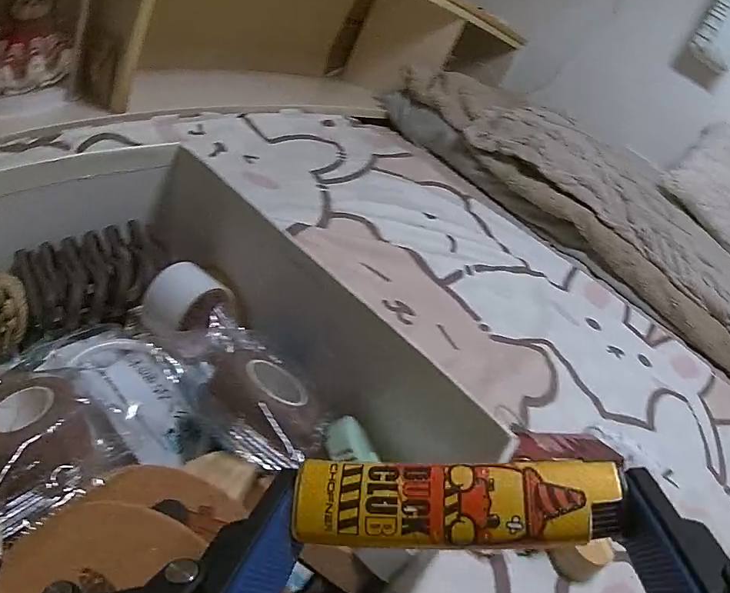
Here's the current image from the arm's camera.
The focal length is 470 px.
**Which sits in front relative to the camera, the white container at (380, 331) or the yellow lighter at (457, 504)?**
yellow lighter

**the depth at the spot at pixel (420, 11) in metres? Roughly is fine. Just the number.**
0.93

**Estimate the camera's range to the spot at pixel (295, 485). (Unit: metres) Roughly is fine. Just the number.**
0.10

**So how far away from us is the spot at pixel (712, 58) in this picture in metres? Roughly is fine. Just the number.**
0.77

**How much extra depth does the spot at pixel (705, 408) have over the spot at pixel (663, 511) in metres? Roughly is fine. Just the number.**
0.42

